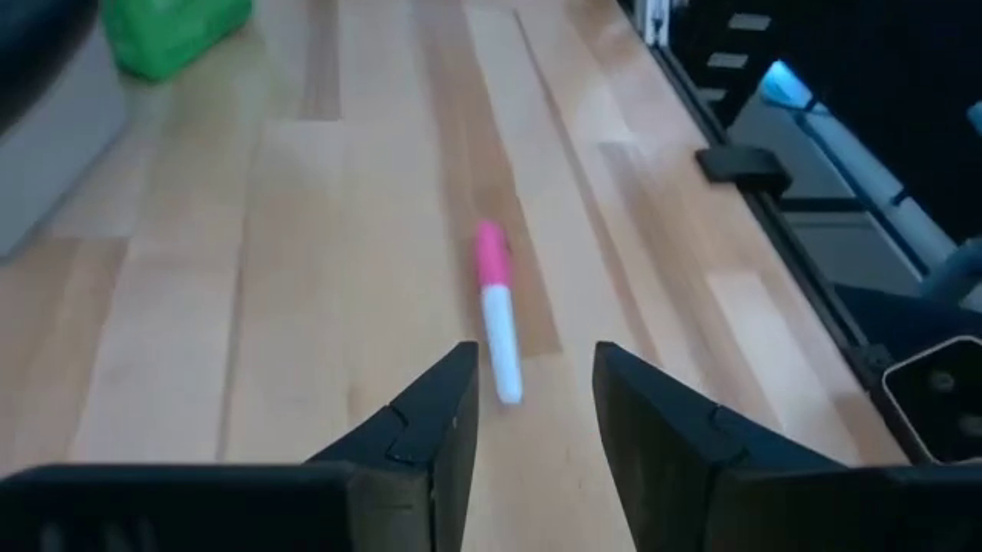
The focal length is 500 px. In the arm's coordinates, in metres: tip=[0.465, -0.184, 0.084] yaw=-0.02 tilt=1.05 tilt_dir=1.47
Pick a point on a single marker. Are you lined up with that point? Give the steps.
Single marker: at (491, 307)
Where the gripper would land if it went straight down: (492, 491)
Gap right in the picture: about -0.002 m
Gap up in the picture: about 0.069 m
Picture right, in the arm's axes = (cos(yaw), sin(yaw)) = (cos(-0.02), sin(-0.02)) = (1.000, -0.020)
Picture up, in the arm's axes = (-sin(yaw), cos(yaw)) = (0.020, 1.000)
Move = gap right * picture right + gap up * picture up = -0.002 * (1.000, -0.020) + 0.069 * (0.020, 1.000) = (-0.001, 0.069) m
Goal = tip + move = (0.465, -0.184) + (-0.001, 0.069) = (0.464, -0.115) m
Length of the move = sqrt((-0.001)^2 + 0.069^2) = 0.069 m
Lined up (within 0.02 m)? 0.069 >= 0.02, so no
